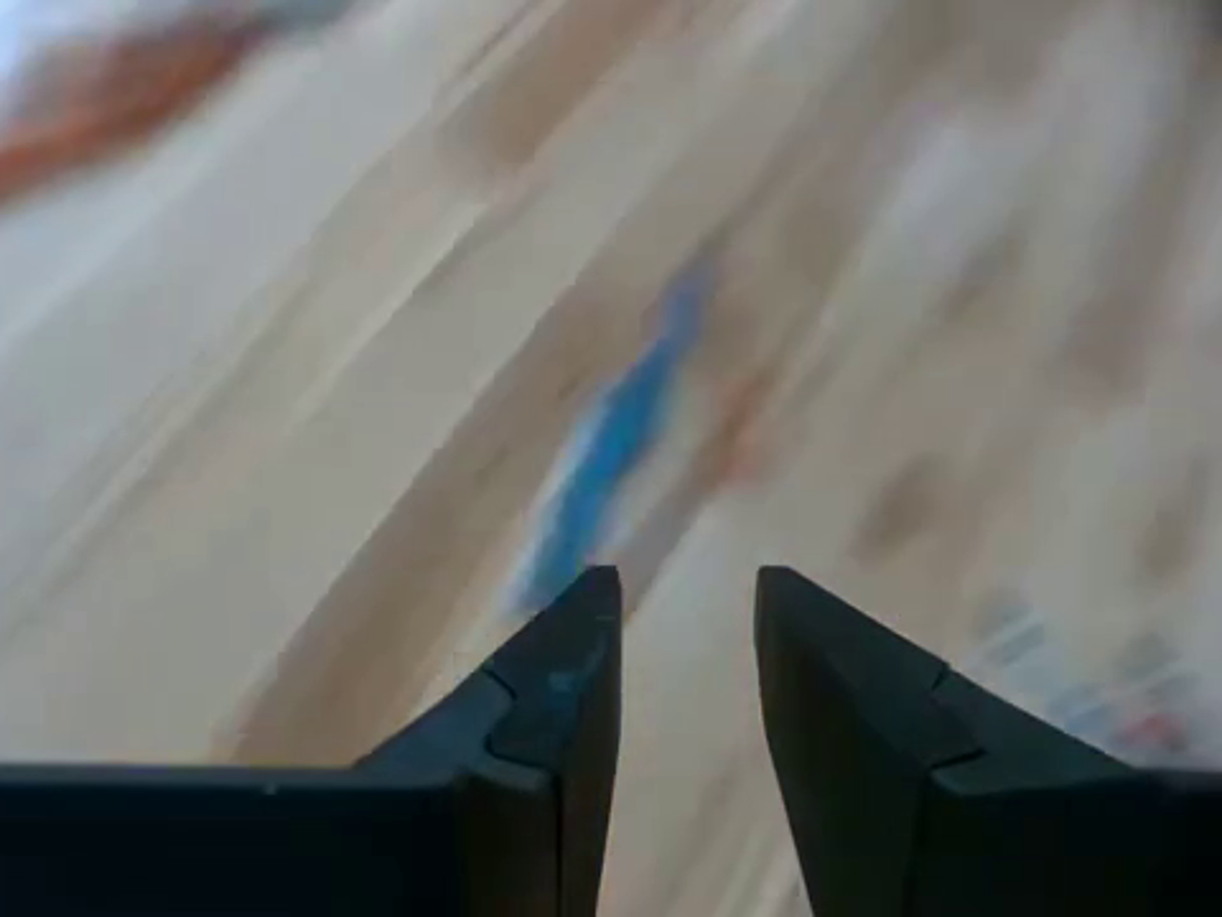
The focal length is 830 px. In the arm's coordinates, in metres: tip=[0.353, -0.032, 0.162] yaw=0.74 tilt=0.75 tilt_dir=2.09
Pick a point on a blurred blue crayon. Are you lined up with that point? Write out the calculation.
Blurred blue crayon: pixel (612, 464)
Spot straight below the gripper: (549, 718)
Error right in the image ≈ 0.019 m
Error up in the image ≈ 0.087 m
Image right, in the arm's axes = (cos(yaw), sin(yaw)) = (cos(0.74), sin(0.74)) = (0.738, 0.674)
Image up, in the arm's axes = (-sin(yaw), cos(yaw)) = (-0.674, 0.738)
Move = error right × image right + error up × image up = 0.019 × (0.738, 0.674) + 0.087 × (-0.674, 0.738) = (-0.045, 0.077) m
Goal = tip + move = (0.353, -0.032) + (-0.045, 0.077) = (0.308, 0.045) m
Length of the move = √((-0.045)² + 0.077²) = 0.089 m
Lined up (within 0.02 m)? 0.089 ≥ 0.02, so no
